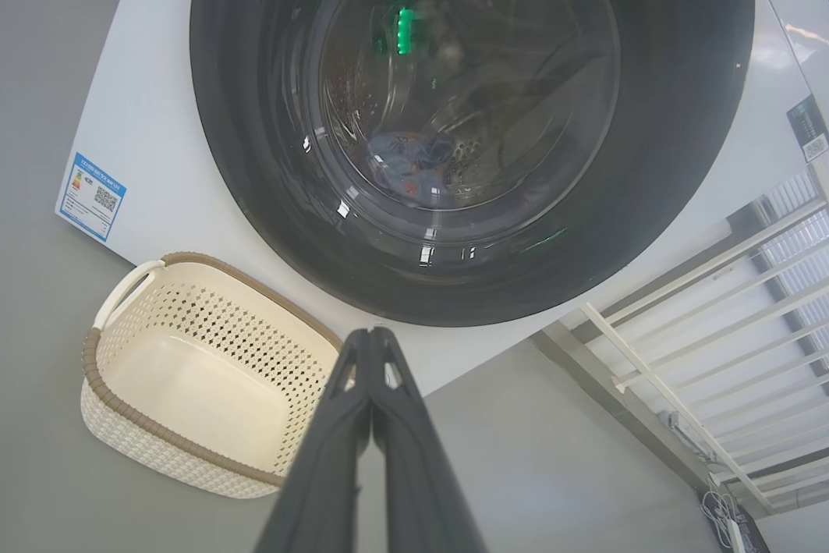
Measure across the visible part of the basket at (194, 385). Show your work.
True size ≈ 23.7 cm
Edge pixels: (157, 470), (245, 274)
Size in pixels = √((245 − 157)² + (470 − 274)²) = 215 px
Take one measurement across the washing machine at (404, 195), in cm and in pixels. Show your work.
True size ≈ 80.8 cm
Edge pixels: (58, 195), (757, 195)
Size in pixels = 757 − 58 = 699 px
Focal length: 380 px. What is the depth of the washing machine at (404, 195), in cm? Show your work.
Depth = focal length × true size ÷ size in pixels = 380 × 80.8 ÷ 699 = 43.9 cm
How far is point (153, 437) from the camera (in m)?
0.328
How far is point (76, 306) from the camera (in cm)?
46.7
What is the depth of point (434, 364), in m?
0.567
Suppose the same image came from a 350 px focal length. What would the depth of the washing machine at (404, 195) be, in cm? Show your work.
Depth = focal length × true size ÷ size in pixels = 350 × 80.8 ÷ 699 = 40.5 cm
